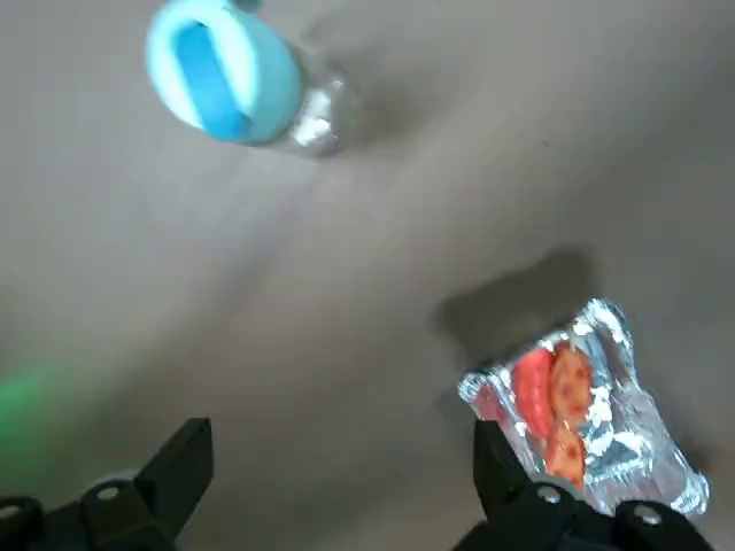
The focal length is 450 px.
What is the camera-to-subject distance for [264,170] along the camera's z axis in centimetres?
41.9

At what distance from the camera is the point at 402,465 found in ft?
1.589

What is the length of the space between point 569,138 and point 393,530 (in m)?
0.452

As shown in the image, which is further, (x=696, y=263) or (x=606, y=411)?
(x=606, y=411)

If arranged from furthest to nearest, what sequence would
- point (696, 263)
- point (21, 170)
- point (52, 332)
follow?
1. point (52, 332)
2. point (21, 170)
3. point (696, 263)

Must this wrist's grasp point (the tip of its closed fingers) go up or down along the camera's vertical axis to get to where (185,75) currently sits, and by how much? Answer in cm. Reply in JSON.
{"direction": "up", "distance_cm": 15.0}

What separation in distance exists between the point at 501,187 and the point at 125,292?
396 mm

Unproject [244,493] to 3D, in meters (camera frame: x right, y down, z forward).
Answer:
(-0.148, 0.250, 0.523)

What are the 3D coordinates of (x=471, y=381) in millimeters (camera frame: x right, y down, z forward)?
(101, 99, 440)

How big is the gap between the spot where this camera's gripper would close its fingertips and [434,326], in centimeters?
29.1

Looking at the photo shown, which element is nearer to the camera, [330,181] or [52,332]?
[330,181]

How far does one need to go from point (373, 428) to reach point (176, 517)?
0.376 m

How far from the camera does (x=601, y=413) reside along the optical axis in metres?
0.432

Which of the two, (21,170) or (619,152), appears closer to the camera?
(619,152)

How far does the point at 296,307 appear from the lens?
0.451 m

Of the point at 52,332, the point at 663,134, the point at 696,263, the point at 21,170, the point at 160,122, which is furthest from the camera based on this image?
the point at 52,332

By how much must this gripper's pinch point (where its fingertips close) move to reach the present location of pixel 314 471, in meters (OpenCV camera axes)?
(-0.054, 0.163, 0.345)

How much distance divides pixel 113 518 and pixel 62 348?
51.2cm

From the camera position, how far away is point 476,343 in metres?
0.438

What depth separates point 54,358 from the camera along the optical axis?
0.507m

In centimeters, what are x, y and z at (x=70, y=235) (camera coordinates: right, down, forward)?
(-31.3, -4.8, 46.3)

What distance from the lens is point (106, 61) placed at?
41.1 cm

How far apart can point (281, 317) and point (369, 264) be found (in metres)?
0.107

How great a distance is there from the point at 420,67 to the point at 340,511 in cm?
47.3

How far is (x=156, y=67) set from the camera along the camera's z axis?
215 mm

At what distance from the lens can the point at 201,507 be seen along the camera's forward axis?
1.764 feet

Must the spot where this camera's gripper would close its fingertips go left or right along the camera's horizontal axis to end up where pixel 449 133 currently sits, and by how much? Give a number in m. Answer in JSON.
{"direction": "right", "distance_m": 0.078}
